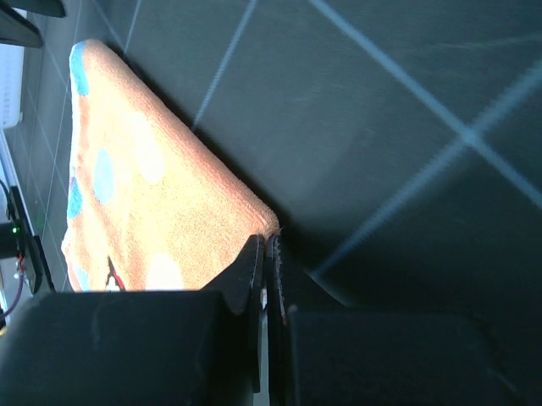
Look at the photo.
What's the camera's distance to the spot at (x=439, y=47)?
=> Approximately 9.6 cm.
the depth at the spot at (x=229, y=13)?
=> Approximately 15.8 cm.
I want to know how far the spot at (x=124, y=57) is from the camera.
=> Approximately 24.3 cm.
